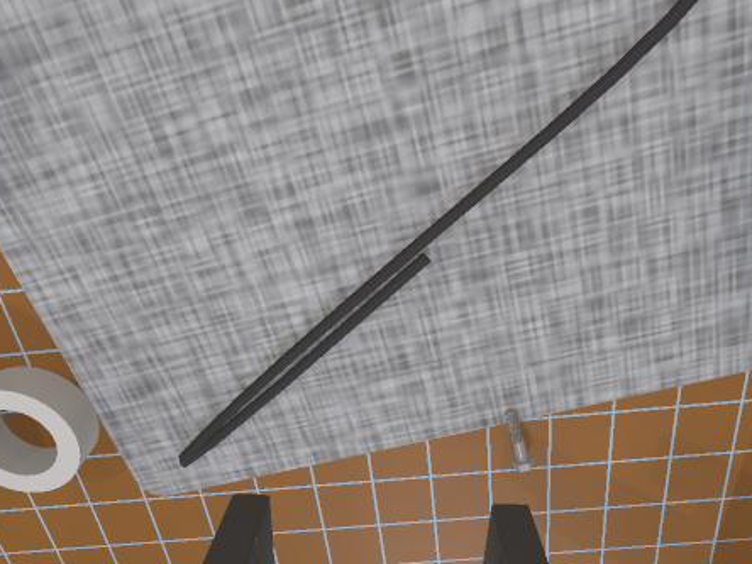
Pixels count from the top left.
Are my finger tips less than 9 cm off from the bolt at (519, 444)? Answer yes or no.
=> No
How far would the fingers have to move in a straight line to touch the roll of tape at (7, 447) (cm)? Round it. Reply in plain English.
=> The gap between the jaw tips and the roll of tape at (7, 447) is about 19 cm.
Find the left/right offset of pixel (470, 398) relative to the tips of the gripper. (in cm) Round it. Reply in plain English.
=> The sideways correction needed to align the end effector with pixel (470, 398) is 3 cm right.
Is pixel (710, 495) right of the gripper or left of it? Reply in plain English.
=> For alignment with pixel (710, 495), the direction of travel is right.
